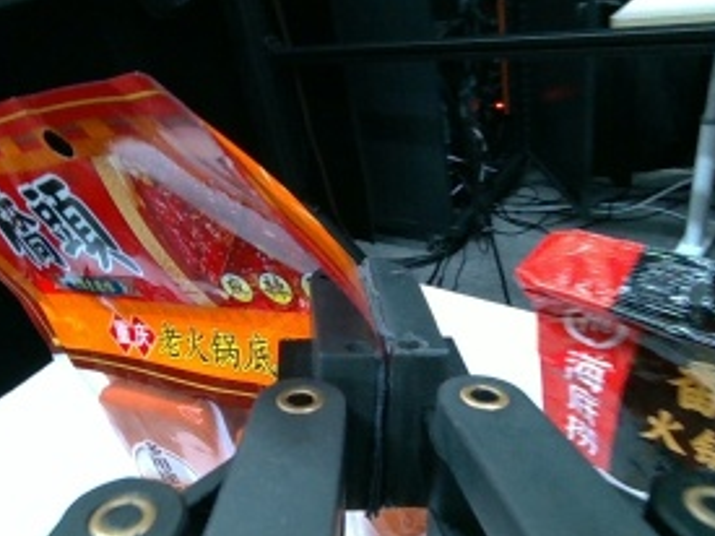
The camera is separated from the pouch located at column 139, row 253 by 15 centimeters.
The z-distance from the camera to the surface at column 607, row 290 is 24 centimeters.
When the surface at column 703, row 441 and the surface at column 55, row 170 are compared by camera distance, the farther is the surface at column 703, row 441.
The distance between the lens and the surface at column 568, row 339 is 28 centimeters.
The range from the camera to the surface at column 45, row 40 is 112 centimeters.
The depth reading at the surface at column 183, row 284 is 15 centimeters.
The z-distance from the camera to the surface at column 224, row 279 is 14 centimeters.
